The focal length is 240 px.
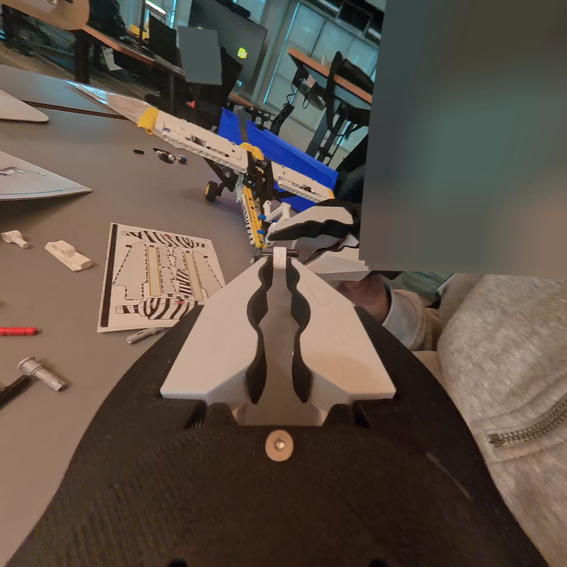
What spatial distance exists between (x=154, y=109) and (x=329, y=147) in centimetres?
259.4

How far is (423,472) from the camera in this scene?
0.046 metres

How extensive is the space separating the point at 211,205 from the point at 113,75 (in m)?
5.450

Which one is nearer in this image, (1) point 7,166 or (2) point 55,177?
(1) point 7,166

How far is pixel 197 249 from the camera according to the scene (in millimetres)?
279

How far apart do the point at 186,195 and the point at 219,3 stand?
6.758 metres

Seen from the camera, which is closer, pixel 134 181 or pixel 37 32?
pixel 134 181

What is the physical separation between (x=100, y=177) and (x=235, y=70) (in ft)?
8.071

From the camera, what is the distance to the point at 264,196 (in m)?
0.309

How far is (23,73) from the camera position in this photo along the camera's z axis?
44.7cm

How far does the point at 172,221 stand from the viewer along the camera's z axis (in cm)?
30.3

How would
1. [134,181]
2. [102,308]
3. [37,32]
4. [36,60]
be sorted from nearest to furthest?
[102,308]
[134,181]
[36,60]
[37,32]

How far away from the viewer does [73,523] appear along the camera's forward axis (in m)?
0.042

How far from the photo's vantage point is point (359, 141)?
4.801 meters

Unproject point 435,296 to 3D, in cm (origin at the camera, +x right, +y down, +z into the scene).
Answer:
(150.4, 13.3, 235.5)

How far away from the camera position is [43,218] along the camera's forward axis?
0.697 ft

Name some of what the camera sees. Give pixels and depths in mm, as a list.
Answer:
- zebra-striped sticker sheet [159,279]: 216 mm
- grey table [122,199]: 288 mm
- red axle [18,331]: 137 mm
- grey pin [42,372]: 127 mm

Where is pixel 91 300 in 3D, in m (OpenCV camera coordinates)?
(-0.141, 0.012, 0.175)
